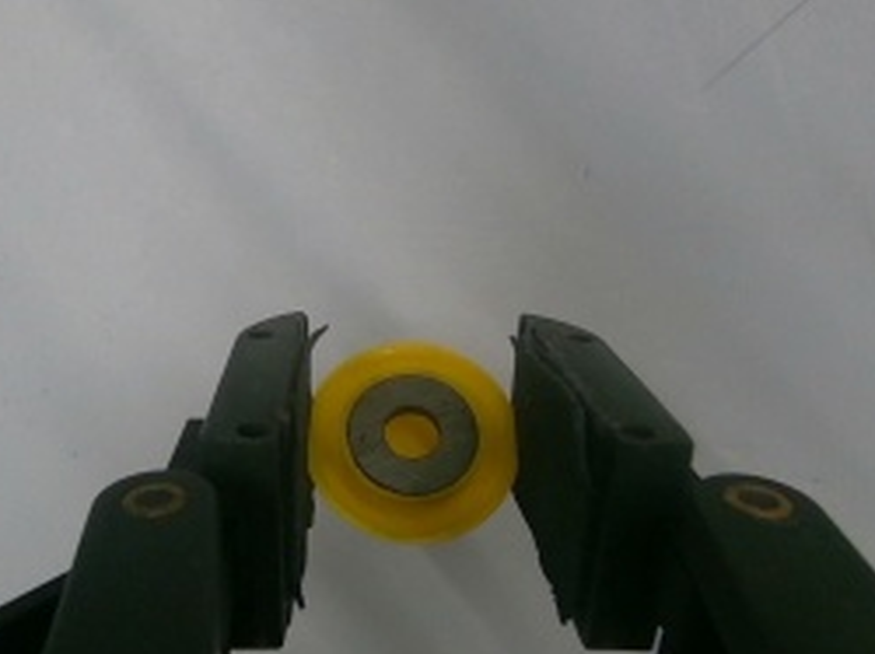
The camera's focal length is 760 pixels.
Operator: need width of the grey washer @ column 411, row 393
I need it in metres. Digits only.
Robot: 0.015
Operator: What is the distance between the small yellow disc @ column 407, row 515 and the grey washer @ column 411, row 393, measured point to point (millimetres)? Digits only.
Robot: 14
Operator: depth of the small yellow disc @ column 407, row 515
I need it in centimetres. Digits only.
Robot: 8.9
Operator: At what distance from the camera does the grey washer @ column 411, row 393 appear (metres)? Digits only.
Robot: 0.089
